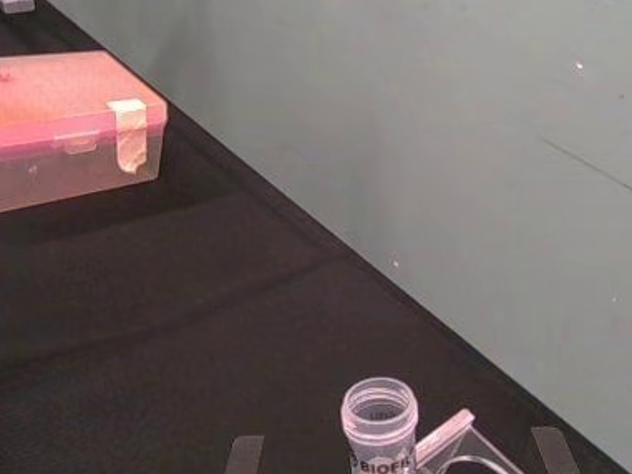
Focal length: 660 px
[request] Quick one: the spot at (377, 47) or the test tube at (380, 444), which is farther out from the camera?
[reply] Depth comparison of the test tube at (380, 444) and the spot at (377, 47): the farther is the spot at (377, 47).
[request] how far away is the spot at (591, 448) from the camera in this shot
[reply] From the lens, the spot at (591, 448) is about 32.5 cm away.
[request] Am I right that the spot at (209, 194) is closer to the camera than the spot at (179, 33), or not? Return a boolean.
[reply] True
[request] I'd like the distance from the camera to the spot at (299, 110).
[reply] The spot at (299, 110) is at a depth of 94.8 cm.
